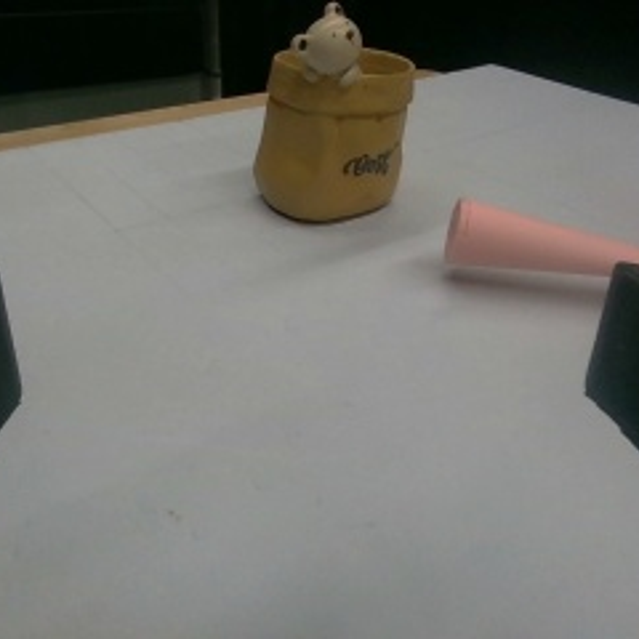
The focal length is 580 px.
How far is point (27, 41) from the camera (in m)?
1.556
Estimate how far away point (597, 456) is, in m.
0.191
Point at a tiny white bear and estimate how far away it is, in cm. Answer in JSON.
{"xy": [326, 46], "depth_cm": 26.2}
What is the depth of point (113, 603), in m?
0.144
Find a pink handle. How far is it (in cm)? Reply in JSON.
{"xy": [496, 238], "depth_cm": 25.4}
